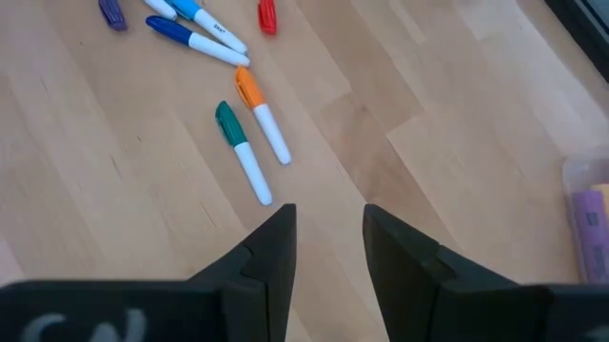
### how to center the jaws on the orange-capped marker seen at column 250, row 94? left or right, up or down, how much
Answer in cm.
Correction is 5.3 centimetres to the left and 2.5 centimetres up.

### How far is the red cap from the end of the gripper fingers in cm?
About 22.0 centimetres from the red cap.

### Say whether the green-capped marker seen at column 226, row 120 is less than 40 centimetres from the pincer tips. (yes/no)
yes

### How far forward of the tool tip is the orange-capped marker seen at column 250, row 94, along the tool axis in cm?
16.0 centimetres more.

